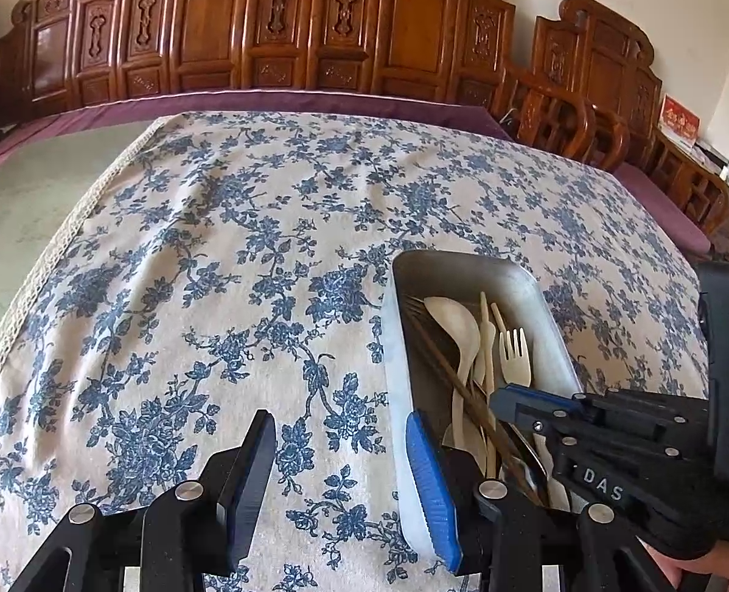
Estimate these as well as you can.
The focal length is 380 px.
The camera is separated from the spot at column 411, row 495 by 7 inches.
The z-distance from the camera to the blue floral tablecloth at column 221, row 289 is 12 inches.
The blue floral tablecloth at column 221, row 289 lies at a distance from the tray at column 465, row 271 of about 8 inches.
The distance of the spot at column 221, row 295 from the spot at column 404, row 362 is about 7 inches.
